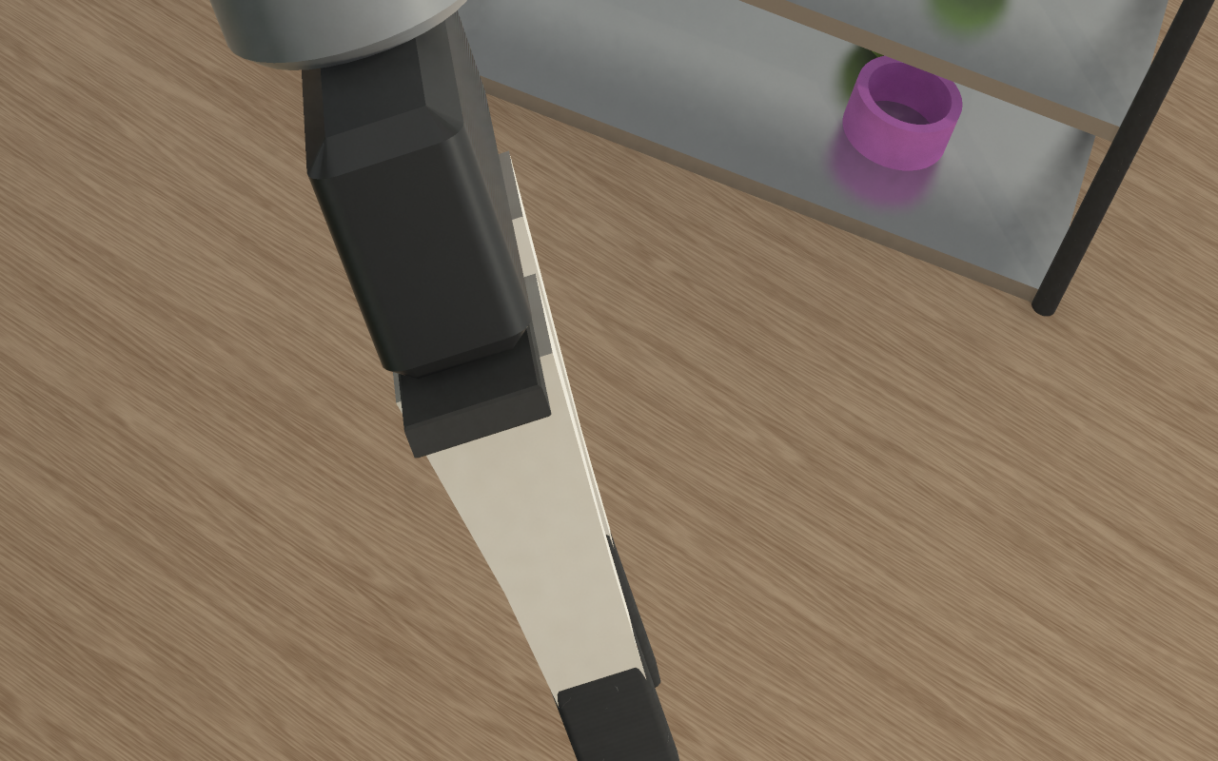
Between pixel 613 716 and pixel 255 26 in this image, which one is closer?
pixel 255 26

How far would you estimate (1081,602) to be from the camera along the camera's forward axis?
2.096m

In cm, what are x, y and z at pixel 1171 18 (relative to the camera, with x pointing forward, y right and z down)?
(257.8, 54.5, -35.0)

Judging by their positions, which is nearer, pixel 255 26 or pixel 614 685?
pixel 255 26

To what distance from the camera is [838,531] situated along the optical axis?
2091 mm

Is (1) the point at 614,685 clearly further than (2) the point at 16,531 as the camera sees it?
No

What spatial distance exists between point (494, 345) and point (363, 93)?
0.144 ft

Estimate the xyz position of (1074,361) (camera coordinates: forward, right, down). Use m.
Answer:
(2.260, 0.395, -0.016)

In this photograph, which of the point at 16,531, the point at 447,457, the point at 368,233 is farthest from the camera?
the point at 16,531

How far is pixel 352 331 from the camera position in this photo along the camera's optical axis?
211.7cm

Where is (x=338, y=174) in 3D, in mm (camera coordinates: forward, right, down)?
(399, -41, -31)

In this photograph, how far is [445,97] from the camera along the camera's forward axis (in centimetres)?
40.7

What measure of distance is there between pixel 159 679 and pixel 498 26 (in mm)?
737

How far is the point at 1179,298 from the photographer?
2335 mm

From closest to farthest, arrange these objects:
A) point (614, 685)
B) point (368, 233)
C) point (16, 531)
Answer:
point (368, 233) → point (614, 685) → point (16, 531)

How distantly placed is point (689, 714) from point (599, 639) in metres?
1.487

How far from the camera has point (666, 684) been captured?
1966mm

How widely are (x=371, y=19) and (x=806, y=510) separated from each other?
1.699 m

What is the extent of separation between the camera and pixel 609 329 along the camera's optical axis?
2.174 metres

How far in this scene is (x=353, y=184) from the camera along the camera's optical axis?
15.73 inches

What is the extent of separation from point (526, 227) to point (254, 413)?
1588 millimetres

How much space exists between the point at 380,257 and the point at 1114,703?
1.709 metres

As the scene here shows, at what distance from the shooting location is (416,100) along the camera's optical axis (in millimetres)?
402
